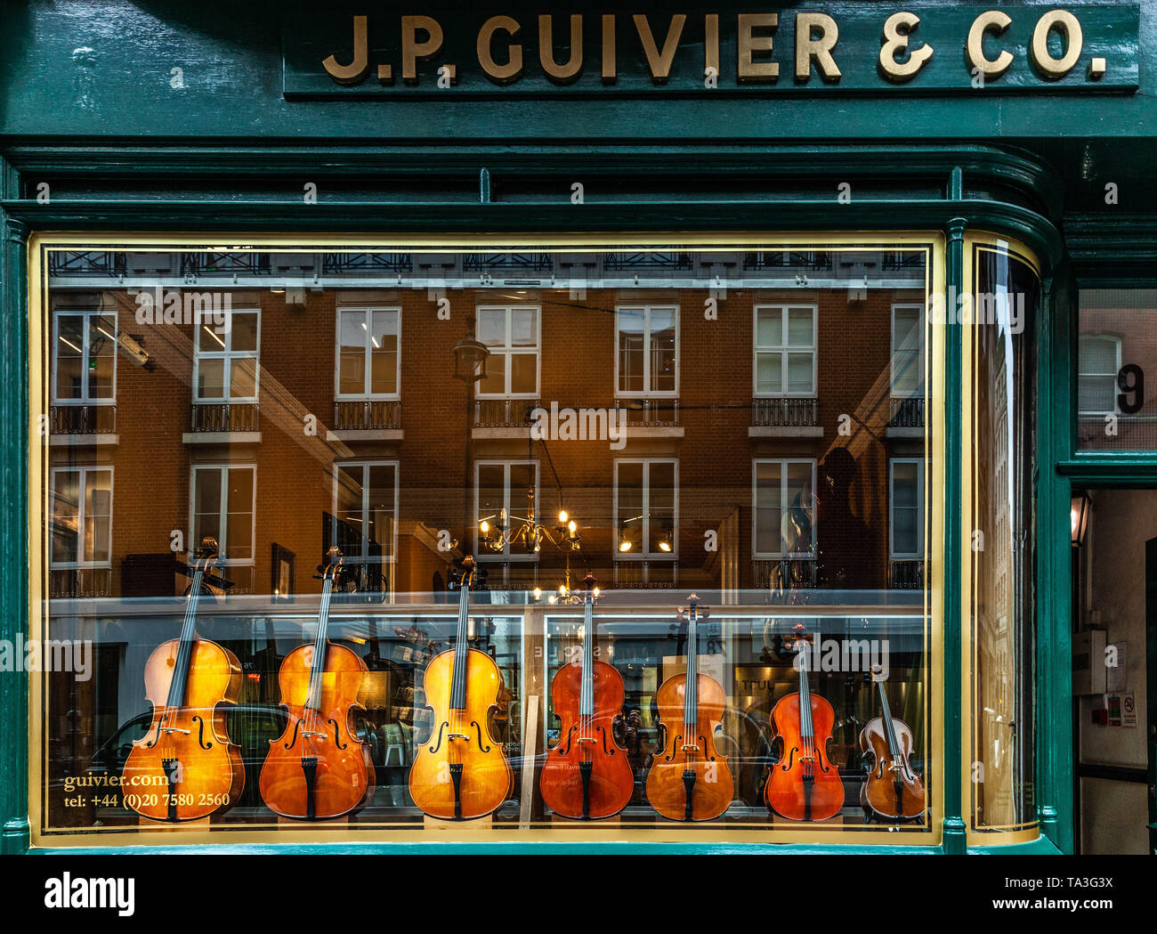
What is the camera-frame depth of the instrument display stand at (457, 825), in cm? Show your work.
Edge pixels: (423, 822), (492, 822)
Actual size parallel to the image plane ≈ 36.6 cm
Apparent size = 492 − 423 = 69 px
Focal length ≈ 980 px
Distance = focal length × actual size / apparent size = 980 × 36.6 / 69 = 519.8 cm
